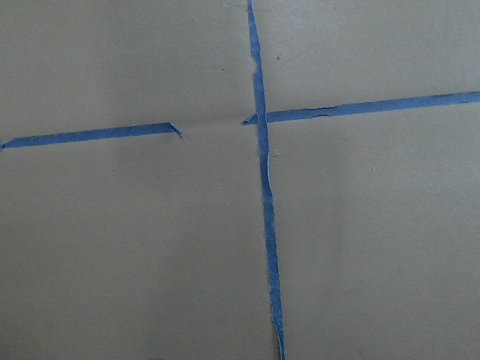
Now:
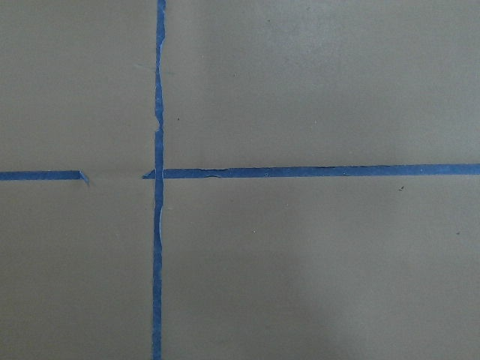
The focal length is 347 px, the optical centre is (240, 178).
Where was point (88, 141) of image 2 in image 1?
[178, 90]
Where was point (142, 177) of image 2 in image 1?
[242, 123]
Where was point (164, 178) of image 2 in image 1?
[268, 122]
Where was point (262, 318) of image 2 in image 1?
[392, 261]
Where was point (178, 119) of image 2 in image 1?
[277, 58]
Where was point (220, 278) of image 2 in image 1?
[340, 223]
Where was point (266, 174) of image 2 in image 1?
[381, 108]
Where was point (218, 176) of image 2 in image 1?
[328, 115]
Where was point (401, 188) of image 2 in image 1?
out of view
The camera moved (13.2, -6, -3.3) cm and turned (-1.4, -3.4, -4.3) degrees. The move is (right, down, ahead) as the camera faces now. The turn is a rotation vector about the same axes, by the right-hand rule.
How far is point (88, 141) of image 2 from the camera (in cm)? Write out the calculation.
In image 1: (178, 90)
Lens distortion: small
With the camera's turn undone = (178, 90) rotated by (1.4, 3.4, 4.3) degrees = (206, 78)
Parallax in x = 206 - 88 = 118 px
Pixels from centre = 206 - 240 = -34 px
Depth = (focal length * move right - pixels from centre * move ahead) / parallax = (347 * 13.2 - (-34) * (-3.3)) / 118 = (4580.4 - 112.2) / 118 = 4468.2 / 118 = 37.9 cm
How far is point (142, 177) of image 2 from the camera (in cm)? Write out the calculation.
In image 1: (242, 123)
Lens distortion: small
With the camera's turn undone = (242, 123) rotated by (1.4, 3.4, 4.3) degrees = (267, 115)
Parallax in x = 267 - 142 = 125 px
Pixels from centre = 267 - 240 = 27 px
Depth = (focal length * move right - pixels from centre * move ahead) / parallax = (347 * 13.2 - 27 * (-3.3)) / 125 = (4580.4 - (-89.1)) / 125 = 4669.5 / 125 = 37.4 cm
